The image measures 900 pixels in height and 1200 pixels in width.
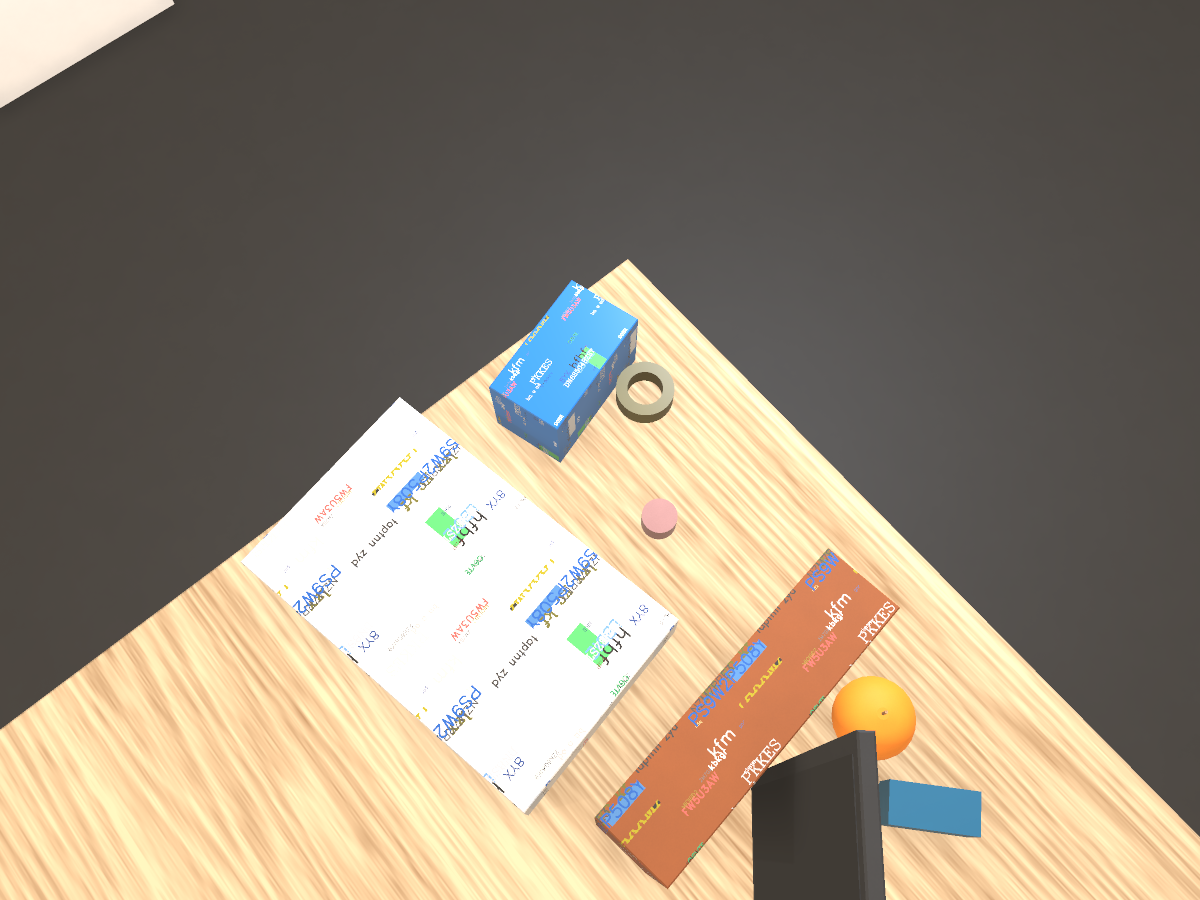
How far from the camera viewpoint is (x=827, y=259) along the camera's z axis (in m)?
1.764

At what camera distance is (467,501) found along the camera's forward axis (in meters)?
0.857

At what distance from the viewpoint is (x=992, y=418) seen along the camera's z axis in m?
1.661

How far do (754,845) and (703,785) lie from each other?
0.179m

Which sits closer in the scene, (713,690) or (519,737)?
(713,690)

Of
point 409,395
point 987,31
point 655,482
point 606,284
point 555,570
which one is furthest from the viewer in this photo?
point 987,31

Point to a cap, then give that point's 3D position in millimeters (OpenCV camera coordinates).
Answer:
(659,518), at (51, 58, 888)

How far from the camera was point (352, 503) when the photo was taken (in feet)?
2.810

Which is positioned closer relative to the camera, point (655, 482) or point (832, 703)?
point (832, 703)

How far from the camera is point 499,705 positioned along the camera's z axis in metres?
0.799

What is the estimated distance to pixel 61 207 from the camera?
1800 millimetres

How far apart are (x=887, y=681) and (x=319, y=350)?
1174mm

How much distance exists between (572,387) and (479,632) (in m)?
0.213

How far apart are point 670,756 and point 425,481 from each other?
0.376 m

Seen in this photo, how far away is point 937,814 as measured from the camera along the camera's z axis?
79.3 cm

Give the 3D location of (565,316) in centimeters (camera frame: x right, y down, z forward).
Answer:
(-2.9, -11.4, 88.8)

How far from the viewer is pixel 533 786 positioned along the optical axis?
2.554 feet

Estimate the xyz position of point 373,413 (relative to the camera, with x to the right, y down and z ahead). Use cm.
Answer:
(-36.2, -5.8, 166.4)
